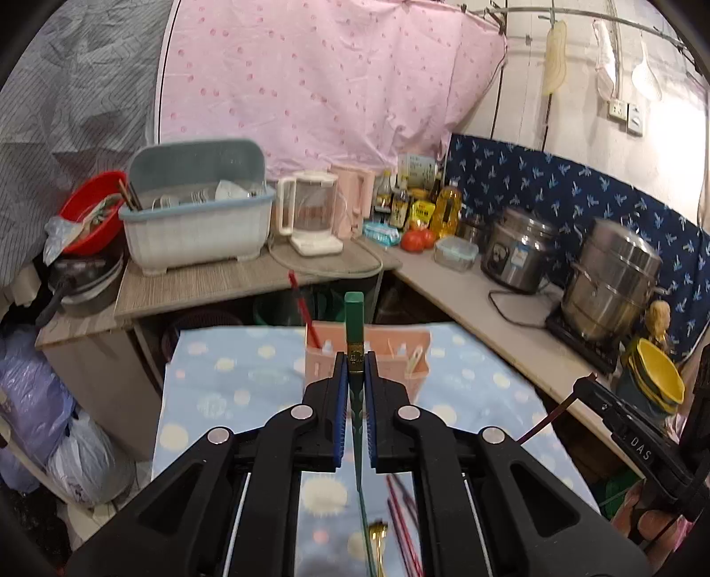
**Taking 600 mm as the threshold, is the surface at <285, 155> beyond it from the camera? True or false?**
True.

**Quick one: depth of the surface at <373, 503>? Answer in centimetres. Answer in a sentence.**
The estimated depth of the surface at <373, 503> from the camera is 28.7 cm.

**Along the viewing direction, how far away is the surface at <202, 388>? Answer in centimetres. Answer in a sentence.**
The surface at <202, 388> sits 39.9 cm from the camera.

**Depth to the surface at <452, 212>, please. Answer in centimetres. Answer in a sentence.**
The camera sees the surface at <452, 212> at a depth of 101.4 cm.

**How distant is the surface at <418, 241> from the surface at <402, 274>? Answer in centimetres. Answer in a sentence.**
The distance from the surface at <402, 274> to the surface at <418, 241> is 21.4 cm.

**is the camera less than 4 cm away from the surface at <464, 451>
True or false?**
False.

